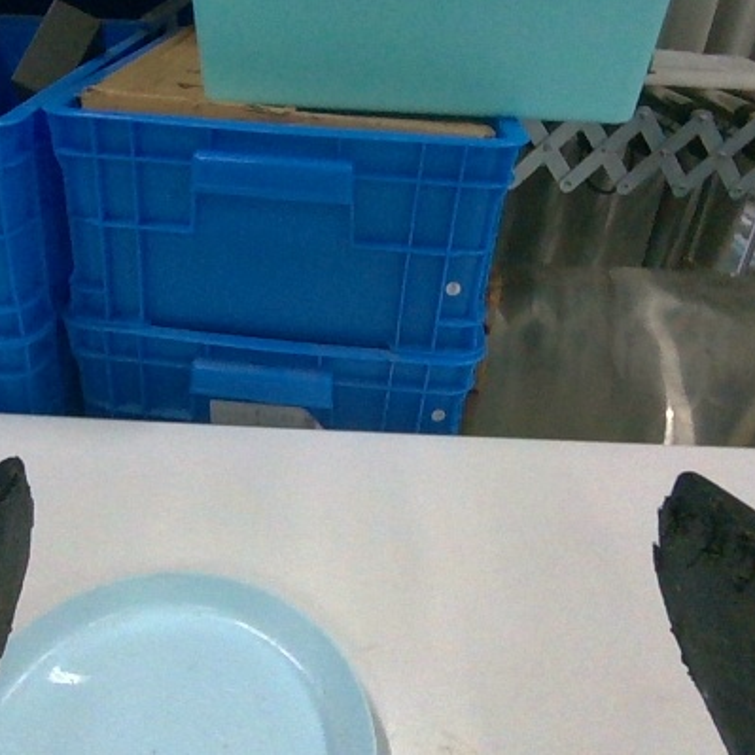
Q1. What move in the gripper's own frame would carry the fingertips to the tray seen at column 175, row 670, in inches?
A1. Left: 2.4 in, then down: 10.3 in, then forward: 6.1 in.

